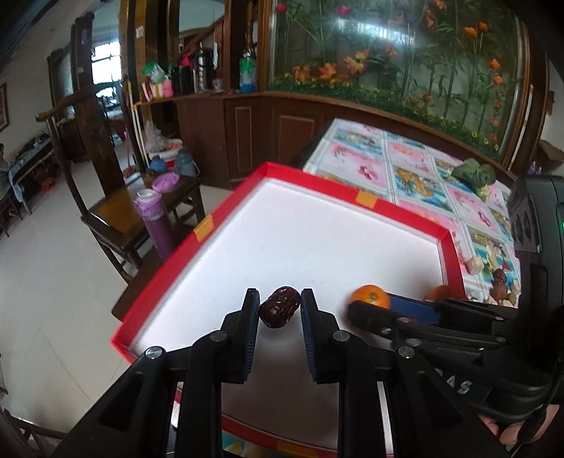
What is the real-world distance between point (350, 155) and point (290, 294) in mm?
372

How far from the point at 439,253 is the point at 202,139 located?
1561 millimetres

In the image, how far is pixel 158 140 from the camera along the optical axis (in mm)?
1420

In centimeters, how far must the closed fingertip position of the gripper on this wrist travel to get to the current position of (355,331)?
7.4

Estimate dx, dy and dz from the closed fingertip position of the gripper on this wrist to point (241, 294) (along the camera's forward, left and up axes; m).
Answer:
(0.040, 0.031, -0.010)

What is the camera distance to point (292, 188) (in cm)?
27.8

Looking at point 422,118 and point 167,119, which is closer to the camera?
point 422,118

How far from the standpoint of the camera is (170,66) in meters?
1.221

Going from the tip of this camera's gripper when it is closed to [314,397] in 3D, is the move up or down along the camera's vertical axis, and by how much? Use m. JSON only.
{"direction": "down", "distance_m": 0.074}

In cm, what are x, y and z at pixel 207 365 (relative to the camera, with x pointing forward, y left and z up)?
(6.1, 2.4, -4.2)

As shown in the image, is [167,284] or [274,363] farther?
[167,284]

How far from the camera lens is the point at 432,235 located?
0.236m

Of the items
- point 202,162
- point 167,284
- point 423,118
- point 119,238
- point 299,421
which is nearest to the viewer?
point 299,421

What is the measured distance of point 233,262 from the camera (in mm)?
191

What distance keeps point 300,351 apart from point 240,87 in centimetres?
151.1

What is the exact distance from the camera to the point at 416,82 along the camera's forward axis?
871 mm

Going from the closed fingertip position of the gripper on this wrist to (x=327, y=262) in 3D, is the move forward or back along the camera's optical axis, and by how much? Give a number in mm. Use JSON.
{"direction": "forward", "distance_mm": 71}

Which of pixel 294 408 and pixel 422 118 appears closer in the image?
pixel 294 408

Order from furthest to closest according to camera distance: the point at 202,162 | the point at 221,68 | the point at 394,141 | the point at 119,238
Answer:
the point at 202,162
the point at 221,68
the point at 119,238
the point at 394,141

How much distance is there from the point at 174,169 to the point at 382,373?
166.1cm

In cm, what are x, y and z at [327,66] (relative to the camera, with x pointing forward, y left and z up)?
(98.5, -28.6, 103.5)

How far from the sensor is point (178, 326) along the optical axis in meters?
0.144

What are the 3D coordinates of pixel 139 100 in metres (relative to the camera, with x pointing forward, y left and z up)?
(1.266, 1.180, 1.158)

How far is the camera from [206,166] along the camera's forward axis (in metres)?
1.536

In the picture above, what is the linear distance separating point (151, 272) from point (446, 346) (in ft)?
1.998

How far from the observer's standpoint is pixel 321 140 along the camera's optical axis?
1.421ft

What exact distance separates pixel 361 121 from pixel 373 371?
1.364m
